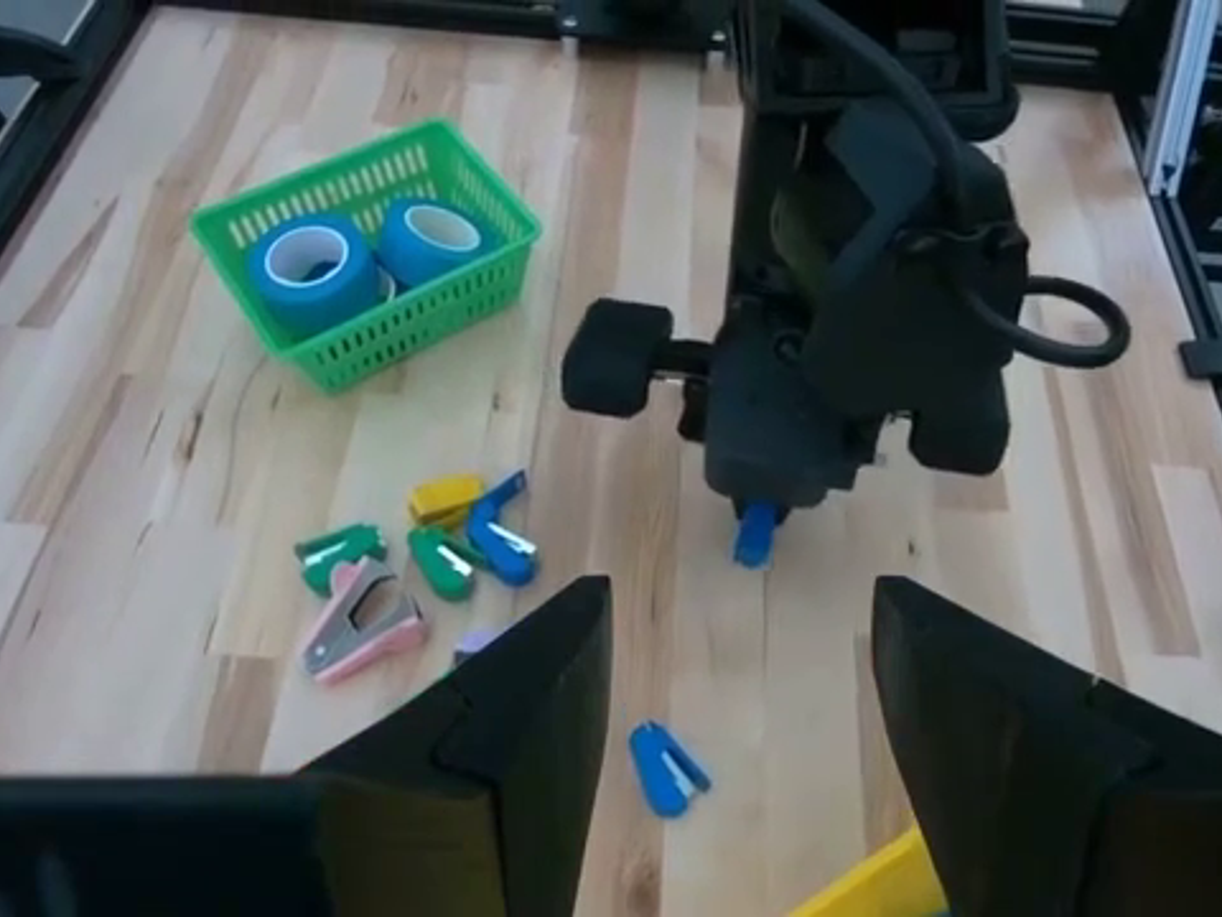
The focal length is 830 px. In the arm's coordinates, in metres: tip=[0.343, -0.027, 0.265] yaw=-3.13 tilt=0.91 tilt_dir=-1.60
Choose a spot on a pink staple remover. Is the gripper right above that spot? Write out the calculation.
Pink staple remover: at (362, 620)
Going straight down, the gripper lands at: (661, 864)
Offset right in the image ≈ -0.140 m
Offset up in the image ≈ 0.101 m
Image right, in the arm's axes = (cos(yaw), sin(yaw)) = (cos(-3.13), sin(-3.13)) = (-1.000, -0.012)
Image up, in the arm's axes = (-sin(yaw), cos(yaw)) = (0.012, -1.000)
Move = offset right × image right + offset up × image up = -0.140 × (-1.000, -0.012) + 0.101 × (0.012, -1.000) = (0.141, -0.099) m
New position = tip + move = (0.343, -0.027) + (0.141, -0.099) = (0.484, -0.126) m
Length of the move = √(0.141² + (-0.099)²) = 0.172 m
Lined up (within 0.02 m)? 0.172 ≥ 0.02, so no
